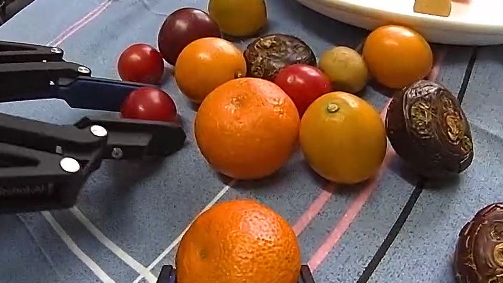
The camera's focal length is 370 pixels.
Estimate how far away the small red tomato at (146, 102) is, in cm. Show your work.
Actual span ≈ 2.7 cm
Opposite edges: (123, 101), (175, 105)
Span in pixels = √((175 - 123)² + (105 - 101)²) = 52 px
Distance from the camera = focal length · actual span / span in pixels = 370 · 2.7 / 52 = 19.2 cm
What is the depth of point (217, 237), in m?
0.110
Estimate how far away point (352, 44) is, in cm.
21.4
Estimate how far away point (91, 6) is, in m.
0.341
